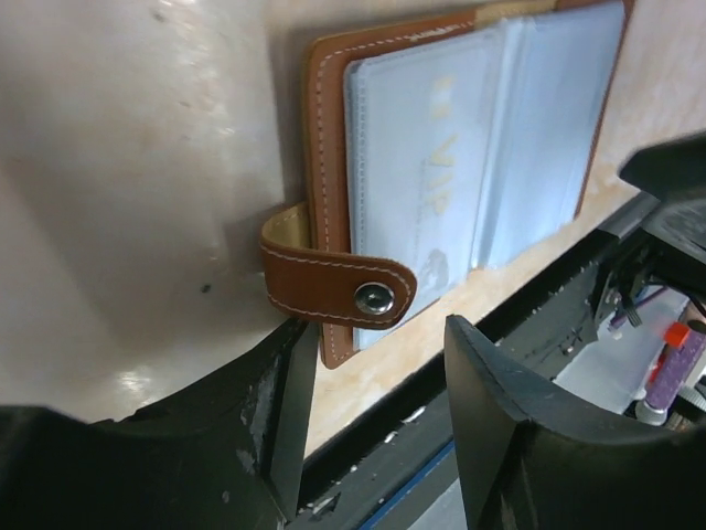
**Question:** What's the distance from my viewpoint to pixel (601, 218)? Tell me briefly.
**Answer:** Pixel (601, 218) lies at roughly 0.294 metres from the camera.

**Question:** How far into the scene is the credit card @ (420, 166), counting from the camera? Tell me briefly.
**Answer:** From where the picture was taken, the credit card @ (420, 166) is about 0.138 metres away.

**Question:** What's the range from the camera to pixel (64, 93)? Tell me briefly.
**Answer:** The range from the camera to pixel (64, 93) is 0.084 metres.

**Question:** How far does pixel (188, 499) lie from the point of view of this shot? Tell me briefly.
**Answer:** Pixel (188, 499) has a depth from the camera of 0.057 metres.

